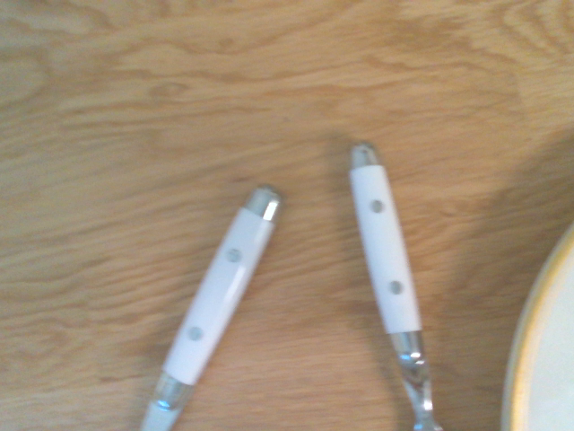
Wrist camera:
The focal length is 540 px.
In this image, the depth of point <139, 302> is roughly 23.0 cm.
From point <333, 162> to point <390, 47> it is 5.5 cm.
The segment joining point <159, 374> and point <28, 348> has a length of 5.8 cm.
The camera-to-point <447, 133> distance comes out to 22.5 cm.
